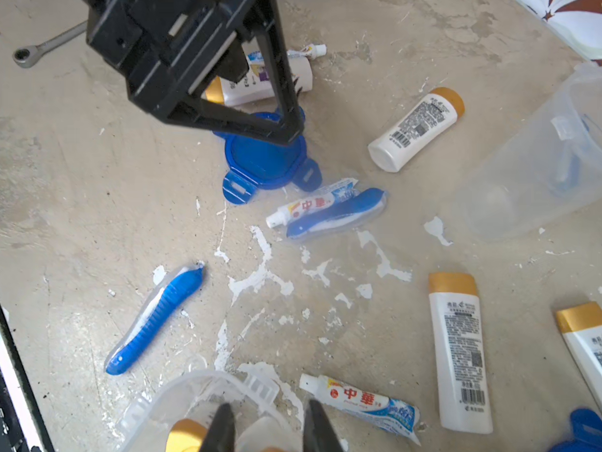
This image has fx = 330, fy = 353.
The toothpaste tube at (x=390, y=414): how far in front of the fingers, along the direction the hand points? Approx. 4.4in.
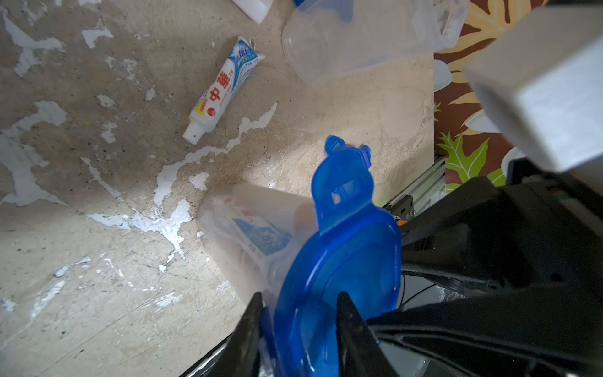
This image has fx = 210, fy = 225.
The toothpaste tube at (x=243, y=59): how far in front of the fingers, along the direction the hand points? Approx. 5.8in.
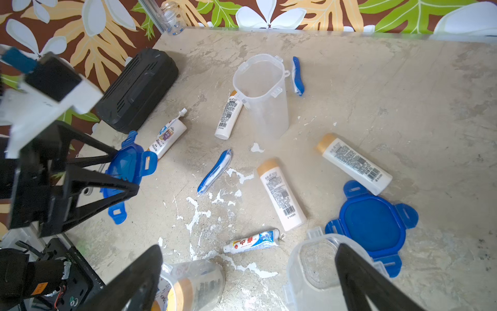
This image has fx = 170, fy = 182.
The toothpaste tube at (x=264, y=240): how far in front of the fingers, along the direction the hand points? Approx. 5.7in.
